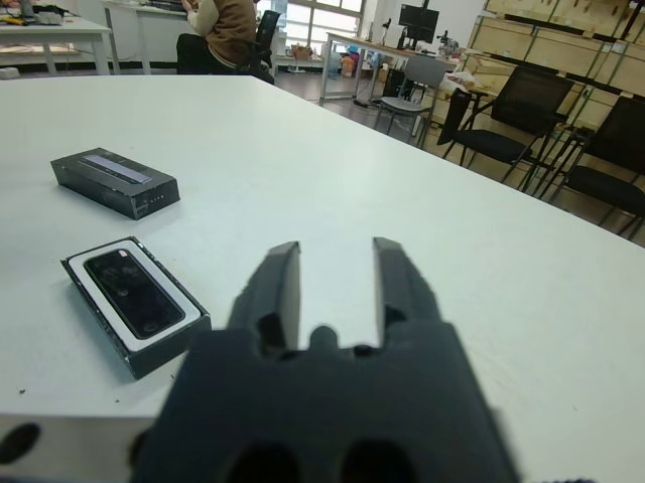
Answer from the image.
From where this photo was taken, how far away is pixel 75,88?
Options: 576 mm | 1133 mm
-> 576 mm
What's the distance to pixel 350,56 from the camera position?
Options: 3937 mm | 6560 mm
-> 3937 mm
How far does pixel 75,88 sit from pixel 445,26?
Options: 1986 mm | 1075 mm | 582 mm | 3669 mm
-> 3669 mm
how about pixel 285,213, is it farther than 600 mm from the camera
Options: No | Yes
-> No
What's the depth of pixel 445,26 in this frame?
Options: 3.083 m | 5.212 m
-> 3.083 m
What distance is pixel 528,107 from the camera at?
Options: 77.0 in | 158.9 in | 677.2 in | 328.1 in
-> 77.0 in
